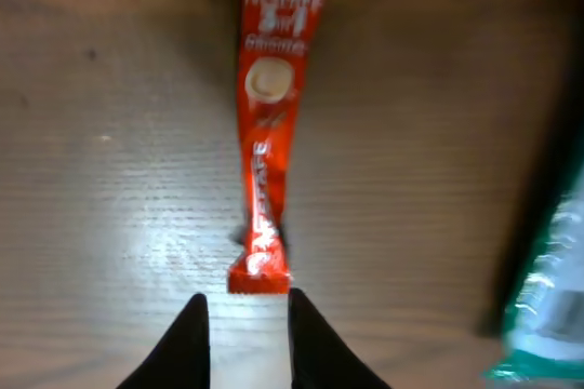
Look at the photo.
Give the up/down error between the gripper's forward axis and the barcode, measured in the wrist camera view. 5.5 centimeters down
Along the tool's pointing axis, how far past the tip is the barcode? 5.3 centimeters
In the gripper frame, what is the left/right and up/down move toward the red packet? 1.5 centimeters to the right and 7.6 centimeters up
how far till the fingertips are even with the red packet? 7.9 centimeters
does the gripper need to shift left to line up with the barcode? no
